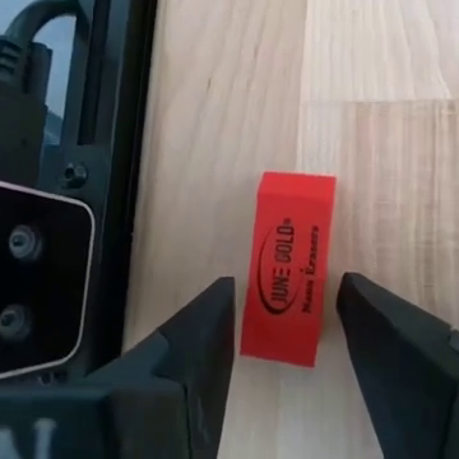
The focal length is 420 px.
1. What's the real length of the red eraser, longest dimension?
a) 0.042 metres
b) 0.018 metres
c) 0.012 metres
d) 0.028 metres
a) 0.042 metres
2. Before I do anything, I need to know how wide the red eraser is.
0.017 metres
